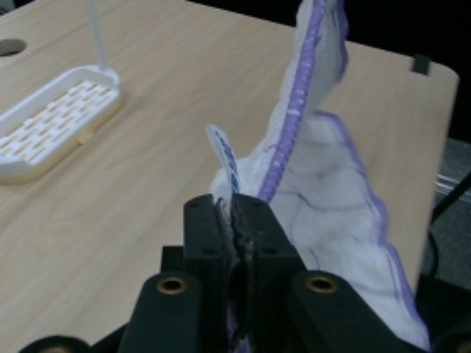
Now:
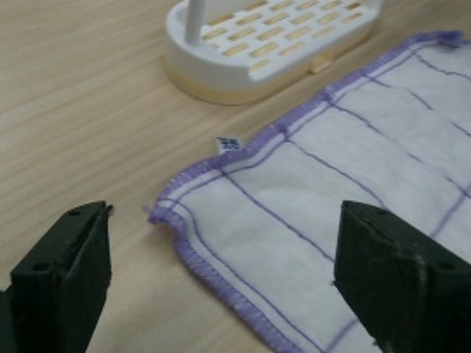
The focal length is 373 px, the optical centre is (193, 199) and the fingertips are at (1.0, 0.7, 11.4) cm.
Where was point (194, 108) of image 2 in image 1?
[3, 191]
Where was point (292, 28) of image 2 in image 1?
[62, 120]
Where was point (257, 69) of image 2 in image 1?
[36, 156]
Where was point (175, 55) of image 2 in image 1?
out of view
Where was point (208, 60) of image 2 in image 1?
out of view
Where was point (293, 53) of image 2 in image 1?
[61, 138]
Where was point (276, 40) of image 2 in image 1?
[51, 132]
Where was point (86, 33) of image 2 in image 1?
out of view
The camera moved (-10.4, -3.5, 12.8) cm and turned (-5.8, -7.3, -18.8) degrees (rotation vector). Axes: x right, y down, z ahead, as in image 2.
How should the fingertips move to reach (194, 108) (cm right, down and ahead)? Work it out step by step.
Match in image 1: (3, 191)
Lens distortion: small
With the camera's turn undone = (3, 191) rotated by (5.8, 7.3, 18.8) degrees = (74, 104)
Disparity in x = 74 - 194 = -120 px
Pixels from centre = 74 - 193 = -119 px
Depth = (focal length × move right - pixels from centre × move ahead) / disparity = (373 × (-10.4) - (-119) × 12.8) / (-120) = (-3879.2 - (-1523.2)) / (-120) = -2356 / (-120) = 19.6 cm
Right of the camera = (x - centre x) × depth / focal length = (194 - 193) × 19.6 / 373 = 0.1 cm
Down from the camera = (y - centre y) × depth / focal length = (108 - 199) × 19.6 / 373 = -4.8 cm
From the fingertips = (right, down, depth) - fingertips = (0.1, -4.8, 19.6) - (1.0, 0.7, 11.4) = (-0.9, -5.5, 8.2) cm
Would closing now pinch that exact spot? no
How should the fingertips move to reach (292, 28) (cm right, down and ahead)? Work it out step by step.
Match in image 1: (62, 120)
Lens distortion: small
With the camera's turn undone = (62, 120) rotated by (5.8, 7.3, 18.8) degrees = (147, 52)
Disparity in x = 147 - 292 = -145 px
Pixels from centre = 147 - 193 = -46 px
Depth = (focal length × move right - pixels from centre × move ahead) / disparity = (373 × (-10.4) - (-46) × 12.8) / (-145) = (-3879.2 - (-588.8)) / (-145) = -3290.4 / (-145) = 22.7 cm
Right of the camera = (x - centre x) × depth / focal length = (292 - 193) × 22.7 / 373 = 6.0 cm
Down from the camera = (y - centre y) × depth / focal length = (28 - 199) × 22.7 / 373 = -10.4 cm
From the fingertips = (right, down, depth) - fingertips = (6.0, -10.4, 22.7) - (1.0, 0.7, 11.4) = (5.0, -11.1, 11.3) cm
Would closing now pinch that exact spot? no
